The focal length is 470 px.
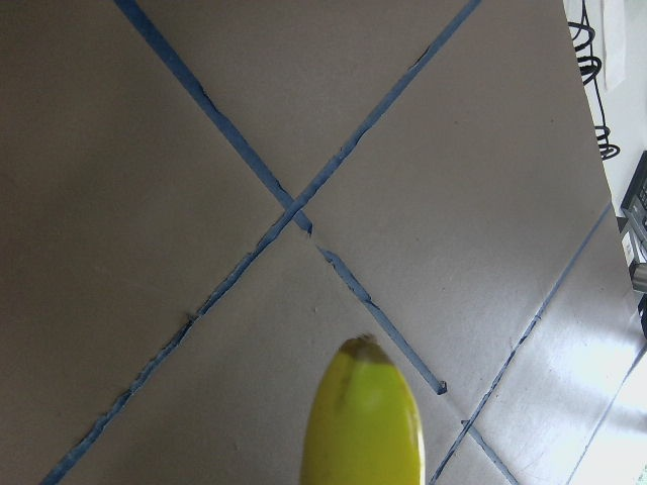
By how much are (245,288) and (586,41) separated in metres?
0.59

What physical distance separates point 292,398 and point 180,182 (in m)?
0.21

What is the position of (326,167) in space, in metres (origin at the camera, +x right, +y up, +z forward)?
(0.002, 0.062, 0.371)

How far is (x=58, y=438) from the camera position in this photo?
29.2 centimetres

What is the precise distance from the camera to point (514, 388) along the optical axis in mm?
633

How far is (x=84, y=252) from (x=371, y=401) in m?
0.20

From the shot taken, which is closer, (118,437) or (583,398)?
(118,437)

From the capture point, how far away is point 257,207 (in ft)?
1.12

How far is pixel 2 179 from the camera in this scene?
247 mm

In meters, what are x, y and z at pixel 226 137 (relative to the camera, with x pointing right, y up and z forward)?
(-0.065, 0.072, 0.317)

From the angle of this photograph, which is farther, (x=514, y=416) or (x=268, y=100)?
(x=514, y=416)

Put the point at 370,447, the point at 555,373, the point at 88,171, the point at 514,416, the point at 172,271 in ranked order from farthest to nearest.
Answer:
the point at 555,373 → the point at 514,416 → the point at 172,271 → the point at 88,171 → the point at 370,447

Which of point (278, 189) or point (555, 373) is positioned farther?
point (555, 373)

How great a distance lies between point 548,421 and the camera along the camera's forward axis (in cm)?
72.3

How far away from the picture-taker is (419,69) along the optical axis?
408 mm

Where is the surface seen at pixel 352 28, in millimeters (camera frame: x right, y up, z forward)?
(22, 165, 359)

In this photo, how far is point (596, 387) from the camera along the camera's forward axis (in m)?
0.82

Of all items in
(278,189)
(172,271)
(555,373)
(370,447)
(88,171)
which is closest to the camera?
(370,447)

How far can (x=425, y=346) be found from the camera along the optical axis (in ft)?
1.63

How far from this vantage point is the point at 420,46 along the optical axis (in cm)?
40.3

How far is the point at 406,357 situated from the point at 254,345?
0.18 metres

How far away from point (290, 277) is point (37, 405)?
18.6 centimetres

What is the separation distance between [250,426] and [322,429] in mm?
224
